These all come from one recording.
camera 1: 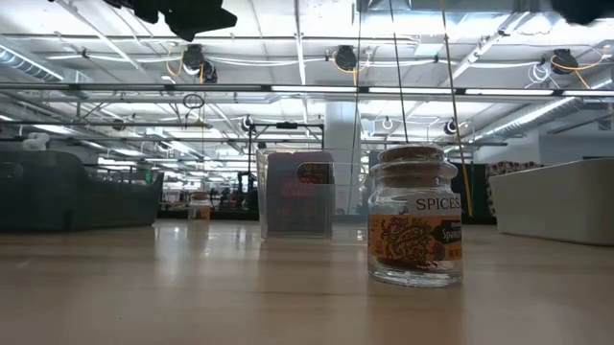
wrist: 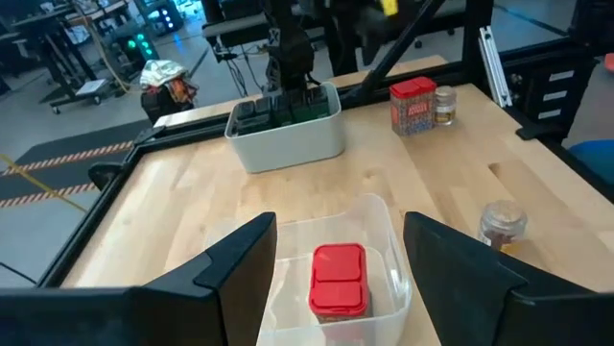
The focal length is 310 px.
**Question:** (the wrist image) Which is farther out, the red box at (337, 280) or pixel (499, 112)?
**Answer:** pixel (499, 112)

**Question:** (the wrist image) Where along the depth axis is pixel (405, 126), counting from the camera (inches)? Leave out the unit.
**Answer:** 20.7

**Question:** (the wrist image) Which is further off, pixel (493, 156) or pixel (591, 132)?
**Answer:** pixel (591, 132)

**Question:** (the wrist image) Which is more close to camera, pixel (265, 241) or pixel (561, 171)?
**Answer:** pixel (265, 241)

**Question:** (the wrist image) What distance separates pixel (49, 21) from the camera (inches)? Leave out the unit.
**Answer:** 137.4

